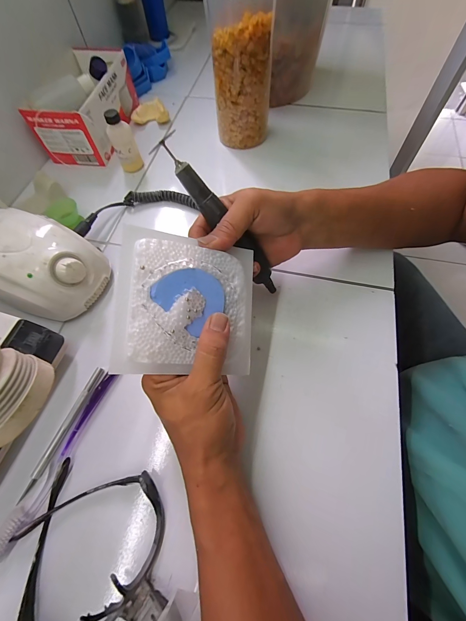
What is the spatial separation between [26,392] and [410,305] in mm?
658

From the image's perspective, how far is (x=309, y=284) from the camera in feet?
1.16

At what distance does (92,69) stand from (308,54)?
0.37 metres

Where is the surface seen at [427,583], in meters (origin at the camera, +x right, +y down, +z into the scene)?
(0.224, 0.314, 0.310)

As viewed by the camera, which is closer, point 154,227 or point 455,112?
point 154,227

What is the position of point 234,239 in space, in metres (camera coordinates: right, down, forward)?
(0.002, -0.068, 0.255)

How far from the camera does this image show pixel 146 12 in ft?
2.10

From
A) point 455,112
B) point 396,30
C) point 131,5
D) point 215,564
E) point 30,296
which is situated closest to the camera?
point 215,564

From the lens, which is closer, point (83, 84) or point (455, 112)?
point (83, 84)

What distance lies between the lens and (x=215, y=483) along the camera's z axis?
0.684ft

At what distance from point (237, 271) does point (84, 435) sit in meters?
0.23

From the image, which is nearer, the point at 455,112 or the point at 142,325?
the point at 142,325

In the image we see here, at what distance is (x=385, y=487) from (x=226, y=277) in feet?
0.81

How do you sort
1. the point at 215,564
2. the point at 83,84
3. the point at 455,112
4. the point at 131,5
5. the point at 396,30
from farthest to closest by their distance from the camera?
the point at 455,112 > the point at 396,30 > the point at 131,5 > the point at 83,84 > the point at 215,564

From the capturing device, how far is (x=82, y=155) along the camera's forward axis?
0.46 m

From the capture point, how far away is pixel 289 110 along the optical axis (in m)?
0.53

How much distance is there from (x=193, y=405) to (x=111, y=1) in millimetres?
844

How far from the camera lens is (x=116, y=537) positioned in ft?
0.80

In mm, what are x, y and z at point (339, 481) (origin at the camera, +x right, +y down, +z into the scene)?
(100, 160, 252)

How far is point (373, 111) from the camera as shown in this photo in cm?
51.8

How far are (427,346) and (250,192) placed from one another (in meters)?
0.50

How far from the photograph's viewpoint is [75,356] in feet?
1.05

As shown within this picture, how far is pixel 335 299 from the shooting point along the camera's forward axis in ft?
1.12
